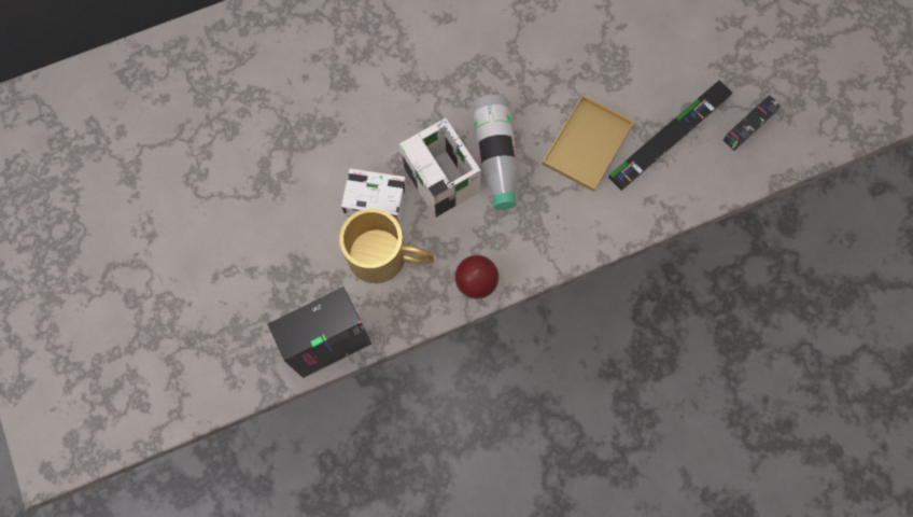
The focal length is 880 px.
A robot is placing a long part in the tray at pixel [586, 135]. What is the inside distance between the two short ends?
11 cm.
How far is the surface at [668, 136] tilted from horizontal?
0°.
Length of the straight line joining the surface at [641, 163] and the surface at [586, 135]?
9 cm.
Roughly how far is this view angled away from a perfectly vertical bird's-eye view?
17°.
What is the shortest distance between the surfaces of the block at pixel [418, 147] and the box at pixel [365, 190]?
1 cm.
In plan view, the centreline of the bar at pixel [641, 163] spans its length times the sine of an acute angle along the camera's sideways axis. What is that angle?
50°.
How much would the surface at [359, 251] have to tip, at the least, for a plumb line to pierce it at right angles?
0°.
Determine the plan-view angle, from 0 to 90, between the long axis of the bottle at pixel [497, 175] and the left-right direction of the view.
83°.
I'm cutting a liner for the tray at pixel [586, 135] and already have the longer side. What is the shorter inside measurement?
8 cm.
